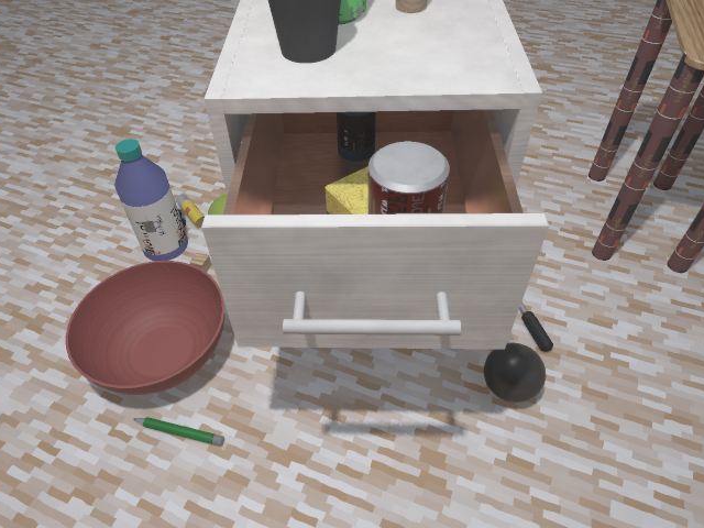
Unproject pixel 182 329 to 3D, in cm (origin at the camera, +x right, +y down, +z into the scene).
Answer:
(-22.4, 8.6, 69.5)

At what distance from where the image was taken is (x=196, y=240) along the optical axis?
0.811 meters

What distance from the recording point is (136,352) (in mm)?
671

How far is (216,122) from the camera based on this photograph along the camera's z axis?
45.2 cm

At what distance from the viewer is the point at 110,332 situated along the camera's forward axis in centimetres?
67.0

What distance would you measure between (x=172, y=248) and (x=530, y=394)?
1.699 feet

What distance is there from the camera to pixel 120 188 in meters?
0.690

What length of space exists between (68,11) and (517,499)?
1546mm

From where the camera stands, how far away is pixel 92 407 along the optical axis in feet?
2.049

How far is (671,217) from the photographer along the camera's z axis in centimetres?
83.1

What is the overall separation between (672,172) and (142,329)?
32.08 inches

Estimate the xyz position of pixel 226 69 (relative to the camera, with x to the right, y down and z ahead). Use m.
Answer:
(-0.111, -0.171, 0.467)

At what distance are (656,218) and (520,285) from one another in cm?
55.0

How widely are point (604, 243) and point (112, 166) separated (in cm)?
80.9

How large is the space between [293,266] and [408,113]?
1.142ft

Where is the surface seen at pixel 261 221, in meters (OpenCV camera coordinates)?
(-0.062, -0.029, 0.360)

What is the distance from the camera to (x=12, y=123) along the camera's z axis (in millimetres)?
1037

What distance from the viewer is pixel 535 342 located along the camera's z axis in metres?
0.682
